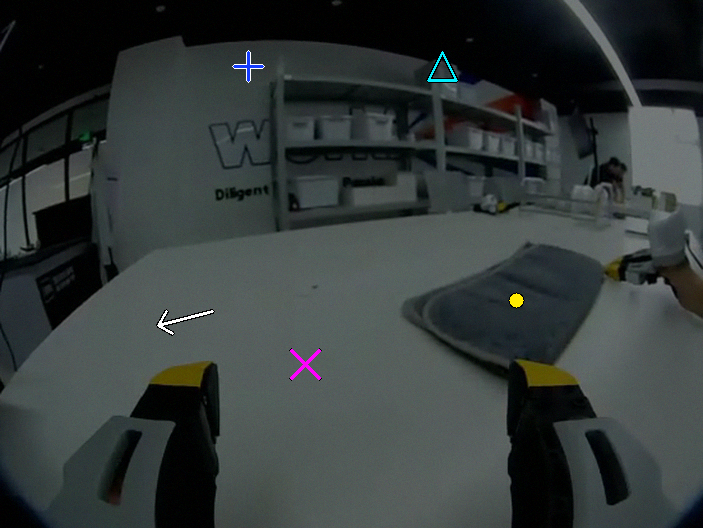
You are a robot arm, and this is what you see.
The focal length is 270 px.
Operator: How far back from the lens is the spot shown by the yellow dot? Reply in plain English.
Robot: The spot shown by the yellow dot sits about 0.26 m away.
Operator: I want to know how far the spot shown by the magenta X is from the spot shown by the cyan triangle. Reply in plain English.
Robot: Just about 3.10 m.
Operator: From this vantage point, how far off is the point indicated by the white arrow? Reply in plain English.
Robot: It's roughly 0.29 m from the lens.
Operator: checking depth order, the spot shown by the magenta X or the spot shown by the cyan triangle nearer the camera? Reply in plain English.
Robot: The spot shown by the magenta X is closer.
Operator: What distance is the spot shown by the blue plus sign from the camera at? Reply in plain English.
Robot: About 2.05 m.
